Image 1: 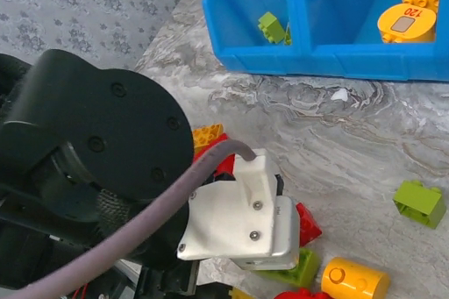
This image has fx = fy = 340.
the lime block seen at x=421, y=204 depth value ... 26.0 centimetres
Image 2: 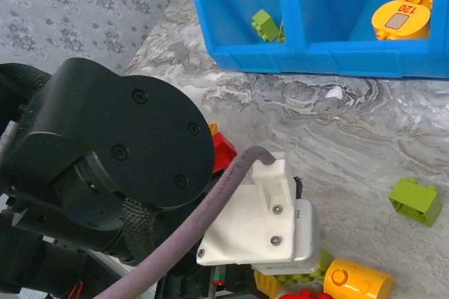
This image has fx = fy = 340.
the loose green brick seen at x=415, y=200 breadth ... 4.1 centimetres
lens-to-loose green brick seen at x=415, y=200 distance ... 25.9 centimetres
